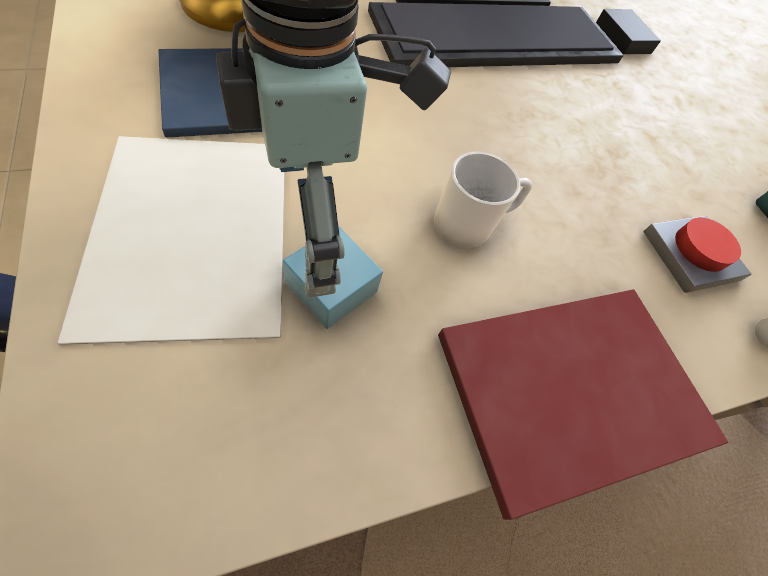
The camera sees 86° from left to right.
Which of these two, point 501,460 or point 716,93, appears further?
point 716,93

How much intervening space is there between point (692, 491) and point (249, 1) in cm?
158.8

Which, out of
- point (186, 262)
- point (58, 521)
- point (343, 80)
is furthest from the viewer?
point (186, 262)

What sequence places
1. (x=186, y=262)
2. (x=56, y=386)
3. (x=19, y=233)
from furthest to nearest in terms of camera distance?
(x=19, y=233), (x=186, y=262), (x=56, y=386)

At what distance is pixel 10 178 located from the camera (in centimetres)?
139.9

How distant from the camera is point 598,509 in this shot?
45.25 inches

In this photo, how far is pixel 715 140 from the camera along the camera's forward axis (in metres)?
0.78

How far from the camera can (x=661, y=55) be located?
0.91m

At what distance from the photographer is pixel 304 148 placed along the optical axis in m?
0.26

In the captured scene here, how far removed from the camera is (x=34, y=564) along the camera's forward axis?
335 millimetres

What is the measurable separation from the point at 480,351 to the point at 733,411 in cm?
83.6

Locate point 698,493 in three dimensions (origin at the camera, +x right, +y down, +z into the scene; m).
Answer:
(0.925, 0.605, 1.217)

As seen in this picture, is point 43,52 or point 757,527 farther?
point 43,52

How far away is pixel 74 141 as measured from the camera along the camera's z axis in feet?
1.80

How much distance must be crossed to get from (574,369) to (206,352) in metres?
0.41

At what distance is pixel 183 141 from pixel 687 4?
1.28 meters

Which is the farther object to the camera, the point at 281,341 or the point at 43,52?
the point at 43,52

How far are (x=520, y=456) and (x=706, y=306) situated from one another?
1.251 ft

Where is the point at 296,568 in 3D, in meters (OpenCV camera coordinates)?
(-0.208, 0.667, 0.984)

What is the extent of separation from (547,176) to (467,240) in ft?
0.73

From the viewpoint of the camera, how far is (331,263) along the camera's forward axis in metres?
0.31

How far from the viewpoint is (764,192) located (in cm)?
72.8

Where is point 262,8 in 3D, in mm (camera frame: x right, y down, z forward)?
(-64, -146, 217)
